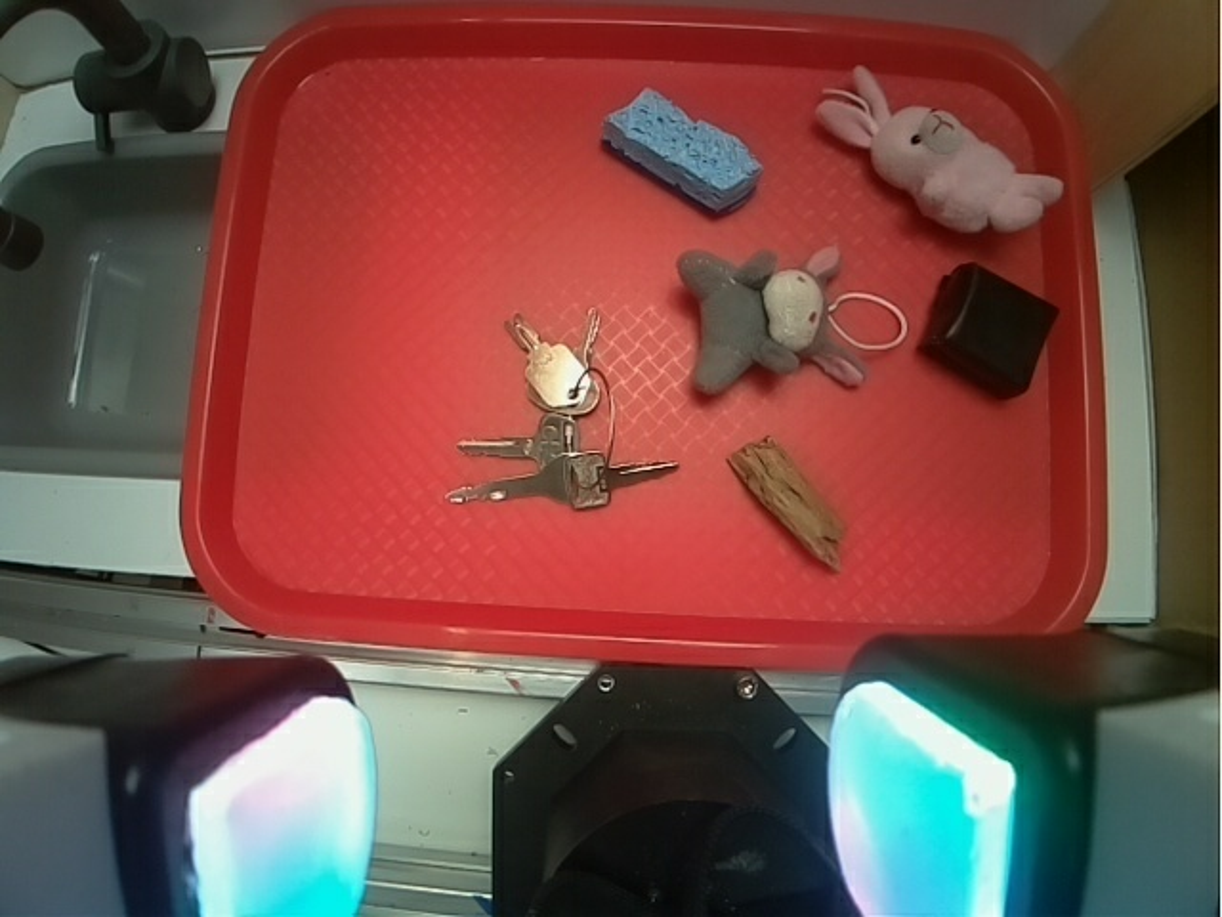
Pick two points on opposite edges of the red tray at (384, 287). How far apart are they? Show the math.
Real size ≈ 41.4 cm
Opposite edges: (202, 318), (1099, 353)
Size in pixels = √((1099 − 202)² + (353 − 318)²) = 898 px
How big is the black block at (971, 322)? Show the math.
Real size ≈ 5.0 cm
Opposite edges: (934, 302), (1038, 359)
Size in pixels = √((1038 − 934)² + (359 − 302)²) = 119 px
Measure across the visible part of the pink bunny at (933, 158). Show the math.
Real size ≈ 3.8 cm
Opposite edges: (911, 196), (957, 119)
Size in pixels = √((957 − 911)² + (196 − 119)²) = 90 px
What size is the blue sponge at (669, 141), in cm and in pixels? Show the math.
Real size ≈ 7.3 cm
Opposite edges: (618, 109), (751, 192)
Size in pixels = √((751 − 618)² + (192 − 109)²) = 157 px
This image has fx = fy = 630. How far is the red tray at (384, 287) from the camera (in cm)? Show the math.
Depth = focal length × real size ÷ size in pixels = 630 × 41.4 ÷ 898 = 29.0 cm
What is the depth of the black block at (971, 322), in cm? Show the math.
Depth = focal length × real size ÷ size in pixels = 630 × 5.0 ÷ 119 = 26.5 cm
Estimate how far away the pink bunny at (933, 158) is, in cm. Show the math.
Depth = focal length × real size ÷ size in pixels = 630 × 3.8 ÷ 90 = 26.6 cm
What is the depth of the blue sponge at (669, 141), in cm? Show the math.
Depth = focal length × real size ÷ size in pixels = 630 × 7.3 ÷ 157 = 29.3 cm
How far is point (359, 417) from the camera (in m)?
0.297
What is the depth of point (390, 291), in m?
0.303
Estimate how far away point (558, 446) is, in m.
0.286
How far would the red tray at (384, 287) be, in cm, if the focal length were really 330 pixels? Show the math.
Depth = focal length × real size ÷ size in pixels = 330 × 41.4 ÷ 898 = 15.2 cm
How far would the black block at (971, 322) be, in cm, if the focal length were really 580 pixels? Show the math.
Depth = focal length × real size ÷ size in pixels = 580 × 5.0 ÷ 119 = 24.4 cm
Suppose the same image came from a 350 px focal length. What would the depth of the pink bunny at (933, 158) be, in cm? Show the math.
Depth = focal length × real size ÷ size in pixels = 350 × 3.8 ÷ 90 = 14.8 cm
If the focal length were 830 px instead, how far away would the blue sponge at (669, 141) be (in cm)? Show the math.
Depth = focal length × real size ÷ size in pixels = 830 × 7.3 ÷ 157 = 38.6 cm
